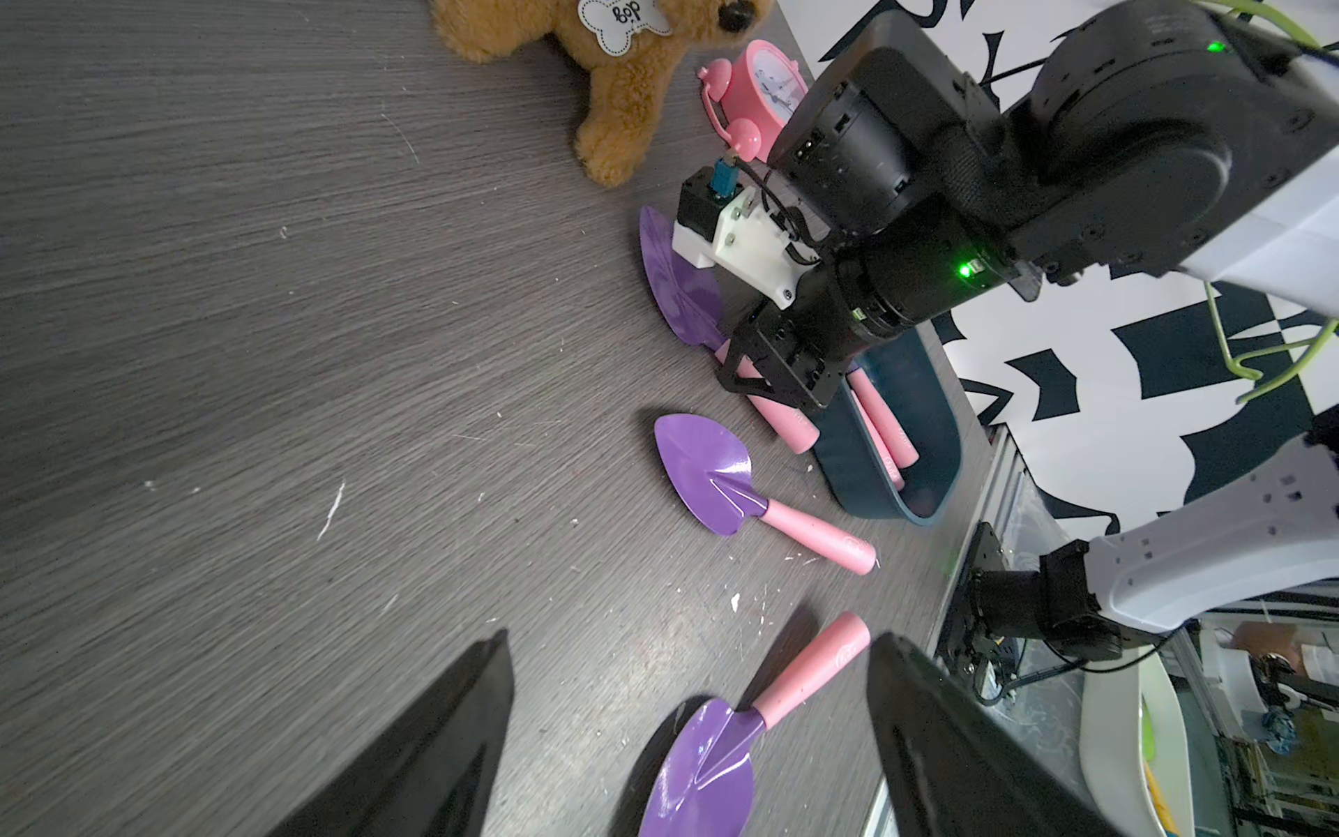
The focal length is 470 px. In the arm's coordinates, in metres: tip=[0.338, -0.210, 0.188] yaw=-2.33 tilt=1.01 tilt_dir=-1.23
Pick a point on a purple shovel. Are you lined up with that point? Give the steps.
Purple shovel: pixel (699, 803)
Spot straight below the gripper: (468, 632)
Gap right in the picture ~ 0.139 m
Gap up in the picture ~ -0.087 m
Picture right, in the arm's axes = (cos(yaw), sin(yaw)) = (cos(-2.33), sin(-2.33)) = (-0.688, -0.725)
Picture up, in the arm's axes = (-sin(yaw), cos(yaw)) = (0.725, -0.688)
Move = gap right * picture right + gap up * picture up = 0.139 * (-0.688, -0.725) + (-0.087) * (0.725, -0.688) = (-0.159, -0.041) m
New position = tip + move = (0.338, -0.210) + (-0.159, -0.041) = (0.179, -0.251) m
Distance to move = sqrt((-0.159)**2 + (-0.041)**2) = 0.164 m
Lined up (within 0.02 m)? 0.164 >= 0.02, so no
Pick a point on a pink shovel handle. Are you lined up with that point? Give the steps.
Pink shovel handle: pixel (844, 637)
Spot straight below the gripper: (468, 632)
Gap right in the picture ~ 0.248 m
Gap up in the picture ~ -0.009 m
Picture right, in the arm's axes = (cos(yaw), sin(yaw)) = (cos(-2.33), sin(-2.33)) = (-0.688, -0.725)
Picture up, in the arm's axes = (-sin(yaw), cos(yaw)) = (0.725, -0.688)
Move = gap right * picture right + gap up * picture up = 0.248 * (-0.688, -0.725) + (-0.009) * (0.725, -0.688) = (-0.177, -0.174) m
New position = tip + move = (0.338, -0.210) + (-0.177, -0.174) = (0.161, -0.384) m
Distance to move = sqrt((-0.177)**2 + (-0.174)**2) = 0.248 m
Lined up (within 0.02 m)? 0.248 >= 0.02, so no
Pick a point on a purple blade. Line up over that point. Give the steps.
Purple blade: pixel (685, 289)
Spot straight below the gripper: (468, 632)
Gap right in the picture ~ 0.118 m
Gap up in the picture ~ 0.223 m
Picture right, in the arm's axes = (cos(yaw), sin(yaw)) = (cos(-2.33), sin(-2.33)) = (-0.688, -0.725)
Picture up, in the arm's axes = (-sin(yaw), cos(yaw)) = (0.725, -0.688)
Move = gap right * picture right + gap up * picture up = 0.118 * (-0.688, -0.725) + 0.223 * (0.725, -0.688) = (0.080, -0.239) m
New position = tip + move = (0.338, -0.210) + (0.080, -0.239) = (0.418, -0.449) m
Distance to move = sqrt(0.080**2 + (-0.239)**2) = 0.252 m
Lined up before moving (within 0.02 m)? 0.252 >= 0.02, so no
